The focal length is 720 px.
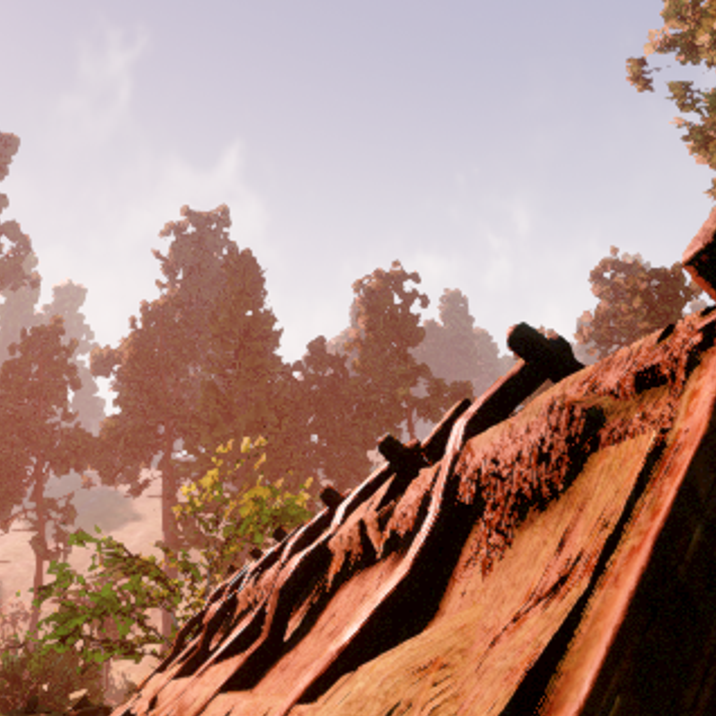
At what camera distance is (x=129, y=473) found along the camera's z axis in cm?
6218

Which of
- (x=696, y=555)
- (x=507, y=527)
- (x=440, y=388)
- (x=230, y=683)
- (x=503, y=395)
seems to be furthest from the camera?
(x=440, y=388)

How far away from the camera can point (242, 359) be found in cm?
6061

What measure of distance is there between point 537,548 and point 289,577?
265 cm

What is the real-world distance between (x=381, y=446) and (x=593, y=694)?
11.5 ft

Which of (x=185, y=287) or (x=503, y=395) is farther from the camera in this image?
(x=185, y=287)

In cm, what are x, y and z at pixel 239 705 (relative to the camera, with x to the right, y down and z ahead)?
(-52, 147, 349)

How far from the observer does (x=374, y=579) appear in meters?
3.63

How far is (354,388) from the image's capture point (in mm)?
60047

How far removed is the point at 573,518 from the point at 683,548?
17.0 inches

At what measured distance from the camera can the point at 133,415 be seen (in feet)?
210

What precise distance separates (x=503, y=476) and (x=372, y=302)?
6082 centimetres

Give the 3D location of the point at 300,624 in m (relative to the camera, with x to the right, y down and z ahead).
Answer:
(-0.34, 1.53, 4.65)

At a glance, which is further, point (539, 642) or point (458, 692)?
point (458, 692)

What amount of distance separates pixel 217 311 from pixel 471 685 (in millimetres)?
67619

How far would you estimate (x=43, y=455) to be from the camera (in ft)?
204

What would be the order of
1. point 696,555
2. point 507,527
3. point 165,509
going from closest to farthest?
1. point 696,555
2. point 507,527
3. point 165,509

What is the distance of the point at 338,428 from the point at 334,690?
59493 millimetres

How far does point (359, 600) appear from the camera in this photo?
3.73 m

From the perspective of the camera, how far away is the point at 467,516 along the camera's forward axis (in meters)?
2.93

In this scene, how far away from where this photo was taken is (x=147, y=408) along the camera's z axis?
201 feet

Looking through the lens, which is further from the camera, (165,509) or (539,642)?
(165,509)

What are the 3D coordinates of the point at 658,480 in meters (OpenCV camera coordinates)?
(0.73, 0.28, 1.83)
